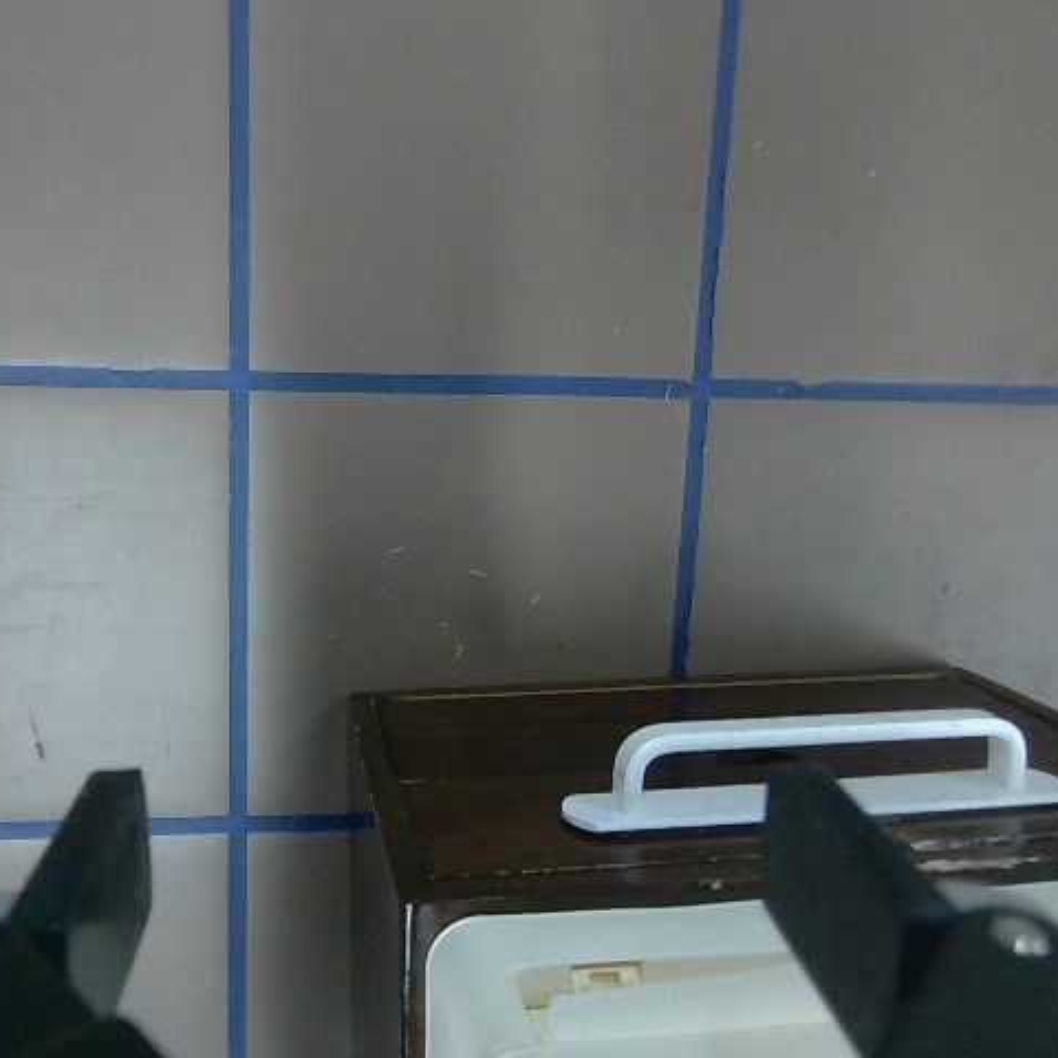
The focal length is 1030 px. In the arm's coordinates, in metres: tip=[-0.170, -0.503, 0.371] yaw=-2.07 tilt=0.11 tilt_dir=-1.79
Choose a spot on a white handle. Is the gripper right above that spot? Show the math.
White handle: at (920, 726)
Spot straight below the gripper: (341, 476)
Offset right in the image ≈ 0.221 m
Offset up in the image ≈ -0.088 m
Image right, in the arm's axes = (cos(yaw), sin(yaw)) = (cos(-2.07), sin(-2.07)) = (-0.479, -0.878)
Image up, in the arm's axes = (-sin(yaw), cos(yaw)) = (0.878, -0.479)
Move = offset right · image right + offset up · image up = 0.221 · (-0.479, -0.878) + (-0.088) · (0.878, -0.479) = (-0.183, -0.152) m
Goal = tip + move = (-0.170, -0.503) + (-0.183, -0.152) = (-0.353, -0.655) m
Length of the move = √((-0.183)² + (-0.152)²) = 0.238 m
Lined up (within 0.02 m)? 0.238 ≥ 0.02, so no
